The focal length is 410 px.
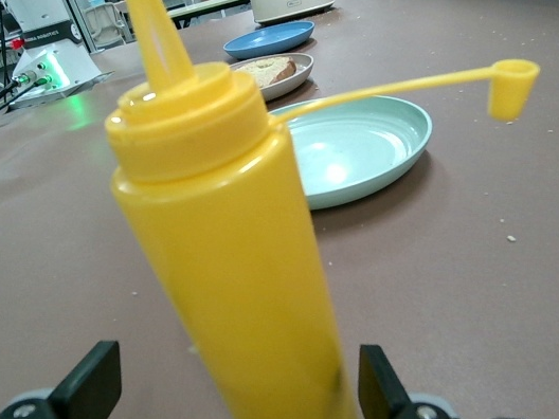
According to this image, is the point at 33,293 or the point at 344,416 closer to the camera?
the point at 344,416

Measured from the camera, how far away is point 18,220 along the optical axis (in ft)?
1.380

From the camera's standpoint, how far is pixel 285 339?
0.376 ft

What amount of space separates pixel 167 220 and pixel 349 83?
51.3cm

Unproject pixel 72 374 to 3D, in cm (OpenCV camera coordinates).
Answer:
(-6.3, 5.0, 12.3)

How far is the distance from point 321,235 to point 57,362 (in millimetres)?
183

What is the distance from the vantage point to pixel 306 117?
1.450 ft

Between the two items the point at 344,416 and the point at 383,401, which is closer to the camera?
the point at 383,401

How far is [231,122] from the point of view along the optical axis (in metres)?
0.086

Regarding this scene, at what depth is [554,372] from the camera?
0.173 meters

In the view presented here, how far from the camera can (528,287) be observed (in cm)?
21.3

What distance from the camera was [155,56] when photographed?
0.286 ft

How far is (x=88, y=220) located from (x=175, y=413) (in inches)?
9.72

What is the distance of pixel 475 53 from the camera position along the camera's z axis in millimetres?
545

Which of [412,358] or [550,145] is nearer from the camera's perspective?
[412,358]

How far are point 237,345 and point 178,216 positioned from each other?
4.4 cm

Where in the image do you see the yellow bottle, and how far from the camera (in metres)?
[236,297], 0.103 metres

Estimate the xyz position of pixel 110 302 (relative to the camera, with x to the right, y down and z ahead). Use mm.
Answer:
(-115, 63, 277)
